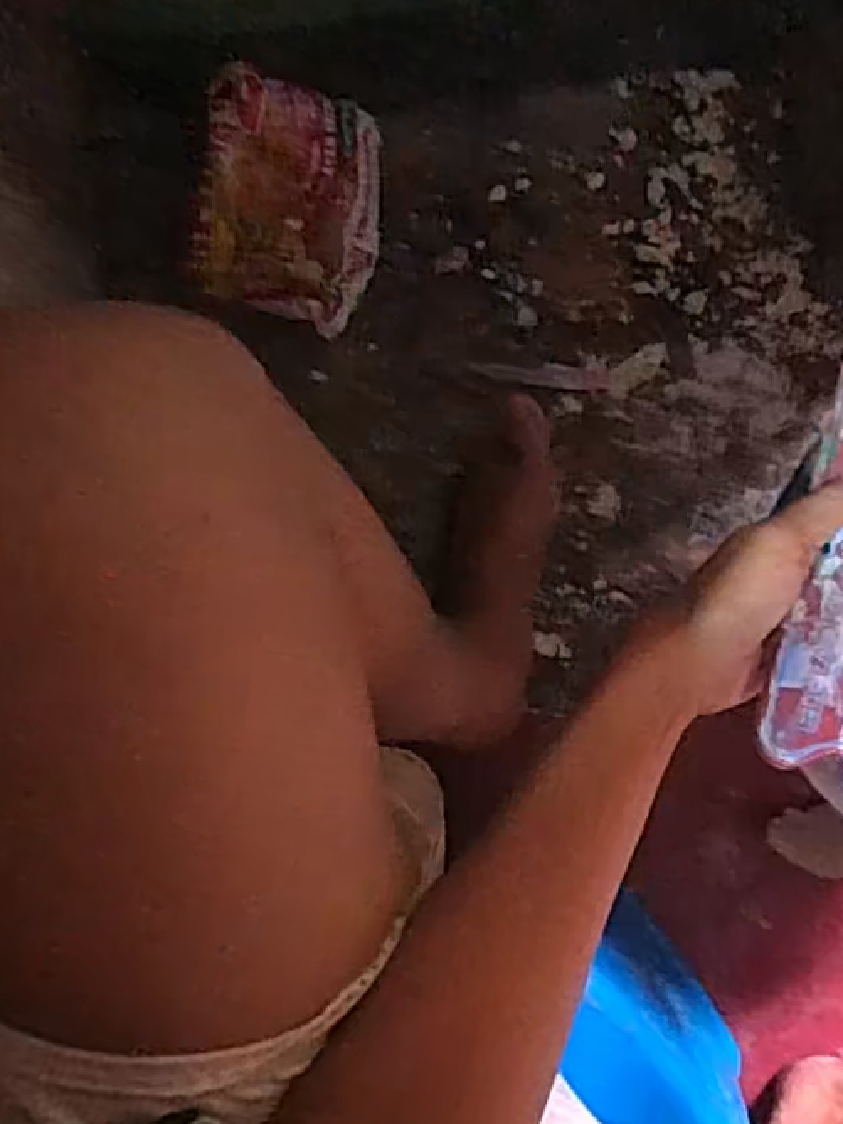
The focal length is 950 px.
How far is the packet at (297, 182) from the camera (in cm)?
57.5
